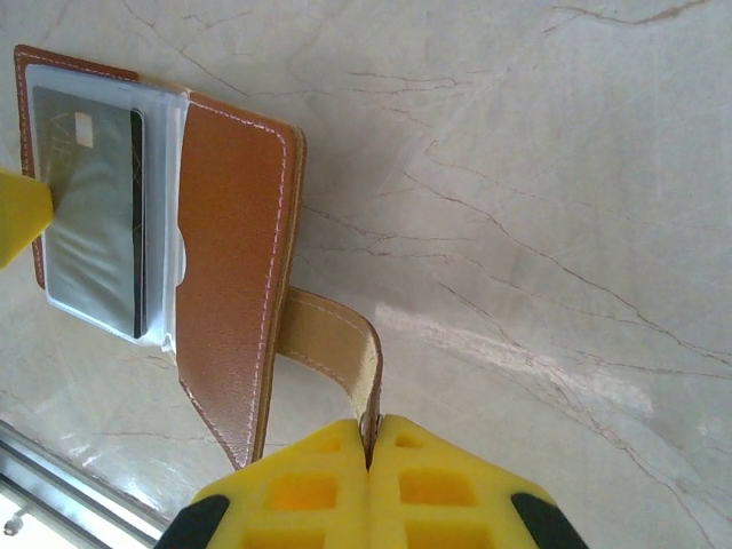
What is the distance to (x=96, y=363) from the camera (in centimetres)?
21.6

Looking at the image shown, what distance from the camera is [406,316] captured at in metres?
0.14

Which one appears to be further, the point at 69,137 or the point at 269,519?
the point at 69,137

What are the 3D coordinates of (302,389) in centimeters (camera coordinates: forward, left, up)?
(16.5, 2.1, -4.2)

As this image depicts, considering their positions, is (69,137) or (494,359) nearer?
(494,359)

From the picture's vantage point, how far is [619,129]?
0.10m

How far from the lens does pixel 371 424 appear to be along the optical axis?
8.6 cm

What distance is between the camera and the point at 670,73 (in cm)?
9.7

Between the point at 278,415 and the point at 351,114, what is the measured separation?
11.4 centimetres

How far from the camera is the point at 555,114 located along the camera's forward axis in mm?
108

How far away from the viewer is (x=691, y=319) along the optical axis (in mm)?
108

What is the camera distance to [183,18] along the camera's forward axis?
14.5cm

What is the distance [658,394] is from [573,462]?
0.03m

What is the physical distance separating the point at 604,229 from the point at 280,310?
91 mm

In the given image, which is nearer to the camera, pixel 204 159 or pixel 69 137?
pixel 204 159

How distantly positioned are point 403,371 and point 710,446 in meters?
0.08

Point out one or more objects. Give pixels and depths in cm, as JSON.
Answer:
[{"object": "grey credit card", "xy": [85, 216], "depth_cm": 16.8}, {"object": "holder", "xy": [232, 229], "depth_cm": 13.6}]

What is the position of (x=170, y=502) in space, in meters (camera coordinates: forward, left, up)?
(0.221, 0.094, -0.113)
